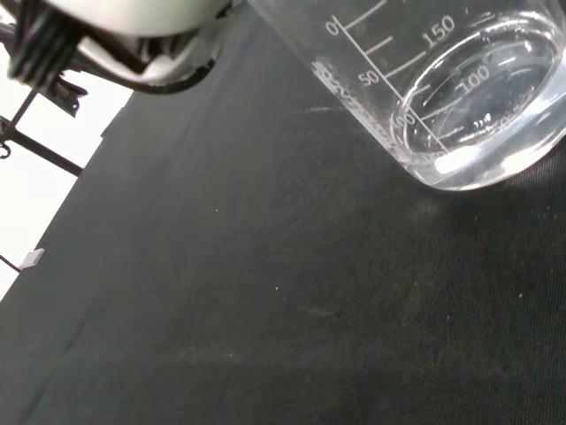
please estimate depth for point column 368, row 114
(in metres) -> Estimated at 0.165 metres.
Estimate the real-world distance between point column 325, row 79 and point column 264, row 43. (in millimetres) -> Around 265 millimetres.
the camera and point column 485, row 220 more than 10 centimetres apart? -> yes
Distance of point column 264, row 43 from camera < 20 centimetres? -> no
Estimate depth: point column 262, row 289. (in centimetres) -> Point column 262, row 289 sits about 22.6 centimetres away.
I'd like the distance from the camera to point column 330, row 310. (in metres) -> 0.190 metres, roughly.
